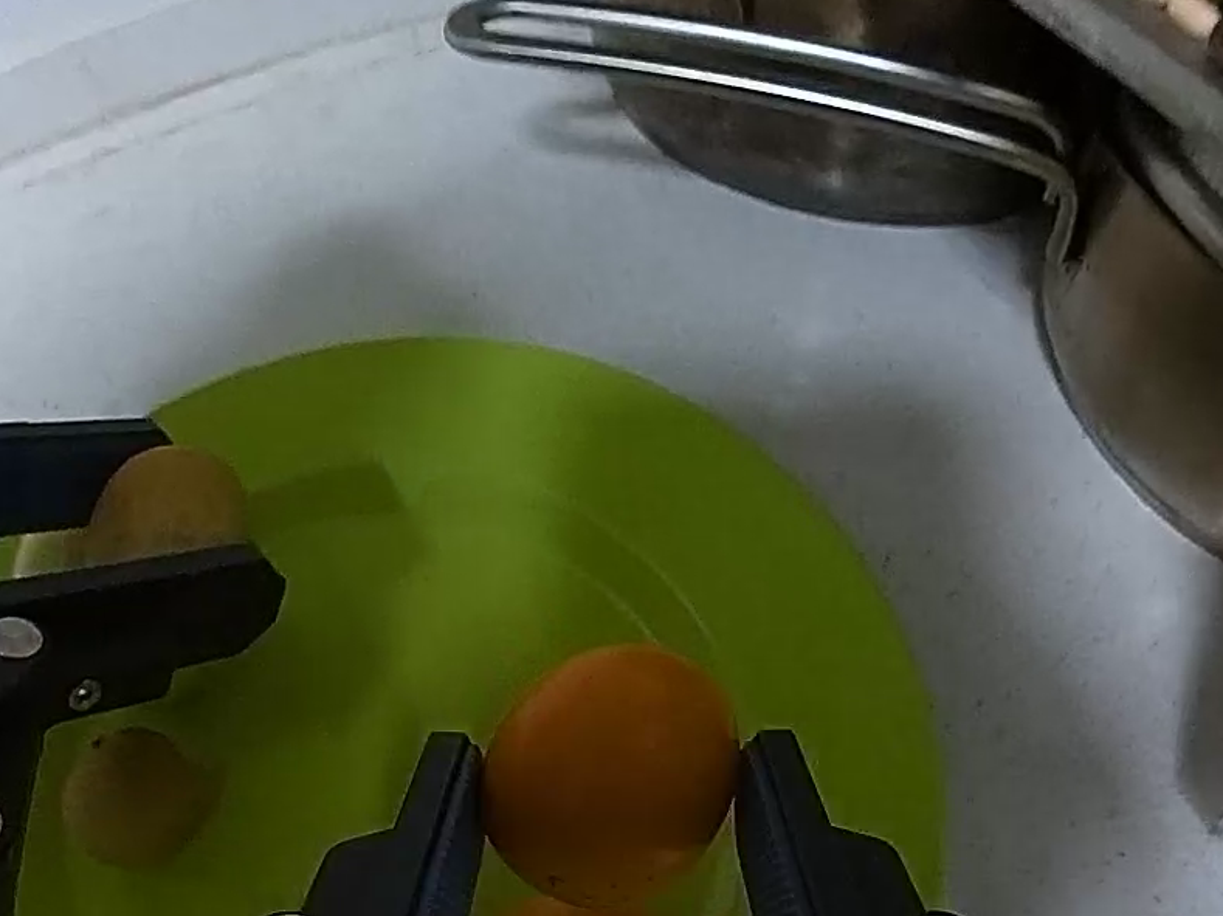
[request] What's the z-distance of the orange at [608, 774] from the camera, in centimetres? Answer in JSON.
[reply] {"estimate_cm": 10.9}
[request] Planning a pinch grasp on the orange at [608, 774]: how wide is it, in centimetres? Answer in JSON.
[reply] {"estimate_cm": 3.4}
